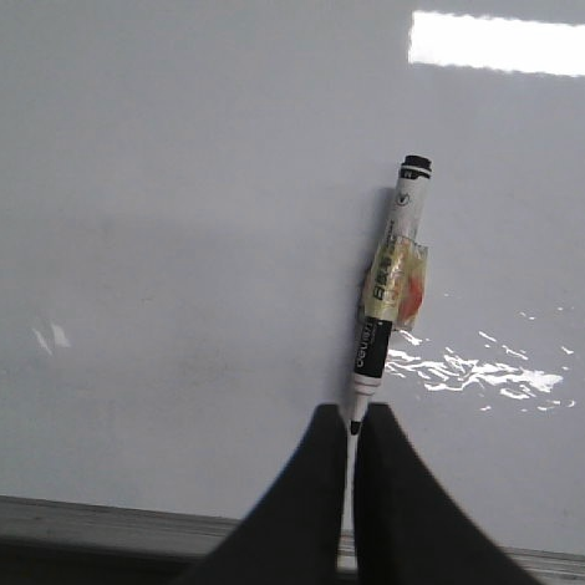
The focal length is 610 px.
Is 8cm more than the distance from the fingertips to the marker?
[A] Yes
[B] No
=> B
